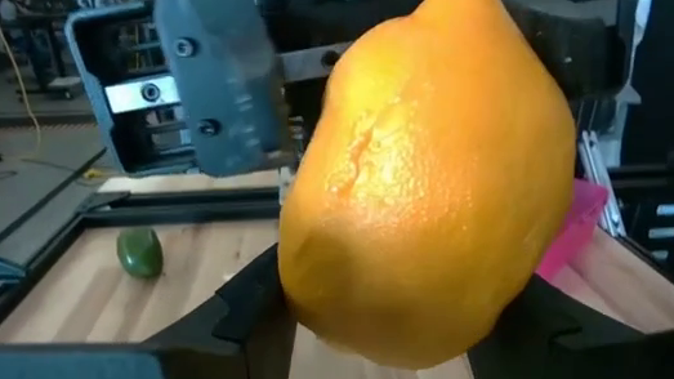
Which object, the spot at (x=43, y=221) or the spot at (x=320, y=226), has more distance to the camera?
=> The spot at (x=43, y=221).
How far is it from the spot at (x=217, y=315) over to the spot at (x=650, y=288)? No need to be exact.
=> 0.54 meters.
Is the spot at (x=650, y=288) nearer to the camera than the spot at (x=480, y=264), or the other way round?
=> The spot at (x=480, y=264).
What's the depth of the spot at (x=217, y=315) in this frame? No need to be exact.
=> 0.06 meters.
Distance of the spot at (x=352, y=81) from the lens? No need to be exact.
=> 0.07 meters.
The spot at (x=486, y=311) — depth? No need to be exact.
=> 0.07 meters.
